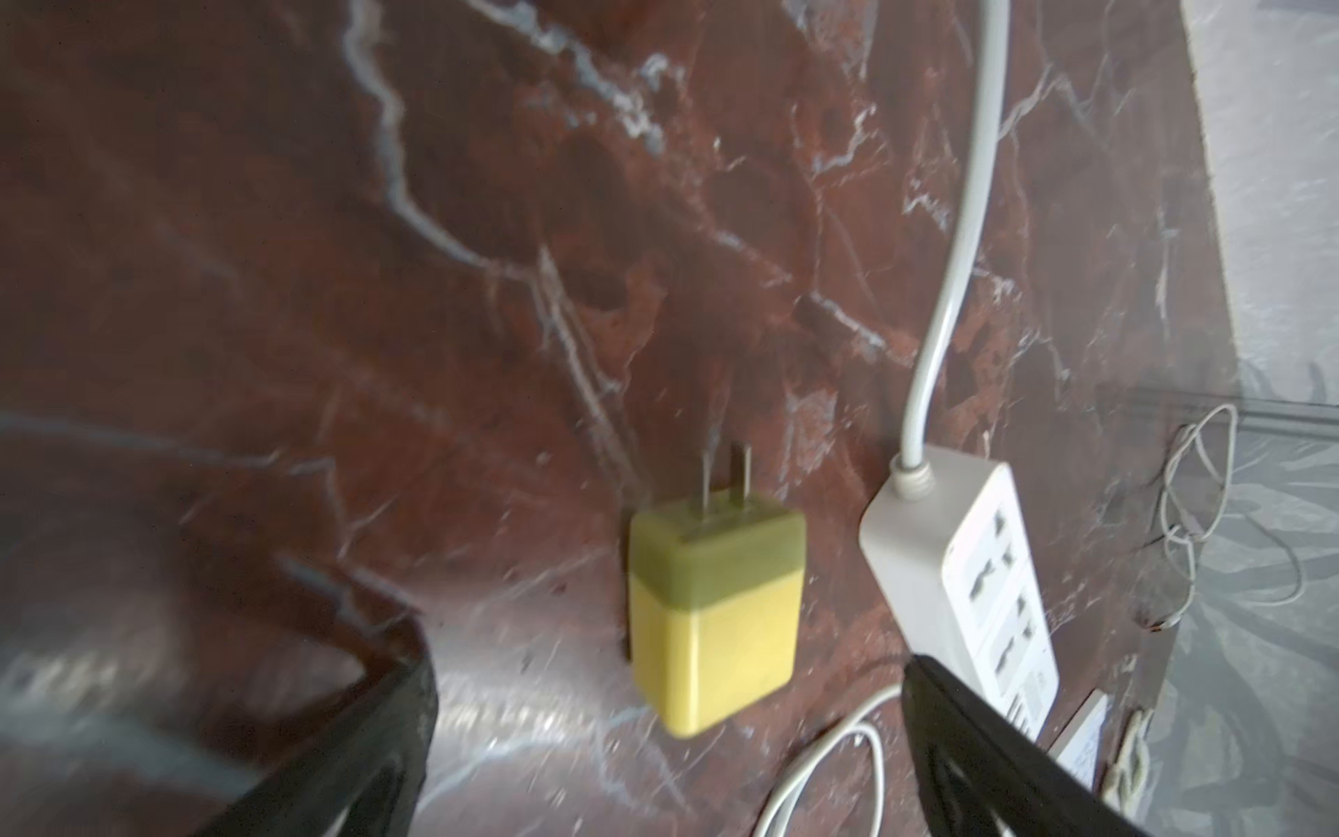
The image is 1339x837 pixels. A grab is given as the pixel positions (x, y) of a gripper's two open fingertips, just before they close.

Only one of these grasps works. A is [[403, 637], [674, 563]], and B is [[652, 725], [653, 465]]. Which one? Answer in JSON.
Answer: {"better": "B", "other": "finger_hits_object"}

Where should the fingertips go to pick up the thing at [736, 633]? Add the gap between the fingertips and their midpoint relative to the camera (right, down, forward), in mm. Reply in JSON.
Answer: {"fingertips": [[567, 585], [791, 499]], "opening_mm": 71, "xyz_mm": [8, 30, 124]}

